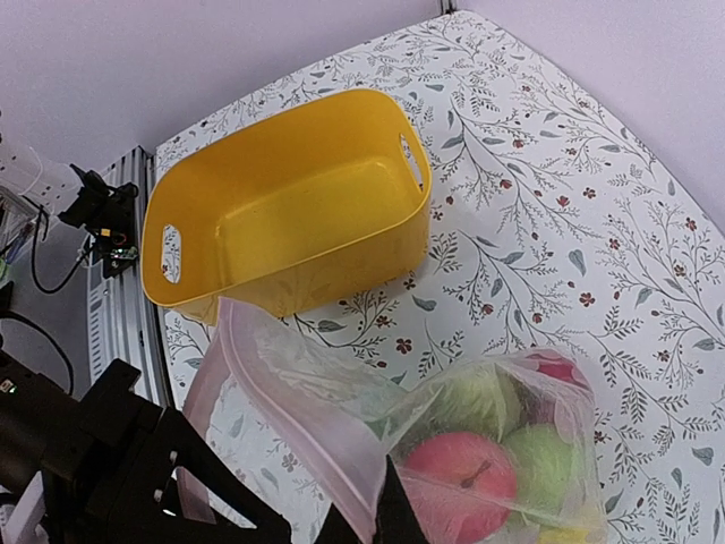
How much farther from the camera is the point at <224, 252> than the point at <299, 305>? Tell me briefly.
=> by 9.1 centimetres
Guess how far the point at <448, 65> is from the lens. Tell me briefly.
=> About 57.8 centimetres from the camera.
what is distance between the point at <299, 41> and the point at <225, 28>
Tell me briefly.
=> Straight line: 15.2 centimetres.
Between the point at <195, 176> and the point at <224, 252>, what's the distance? Tell me briefly.
=> approx 10.8 centimetres
how far away is the point at <651, 278> from the camera in this shot
Tell me briefly.
=> Close to 34.8 centimetres.
How far apart, point to point, are the point at <448, 65> and the point at <651, 278>? Tell me briefly.
=> Looks like 45.8 centimetres.
In terms of distance from the camera, by what margin does the point at <299, 41> exceed the point at <195, 176>? Tell me briefly.
=> 22.1 centimetres behind.
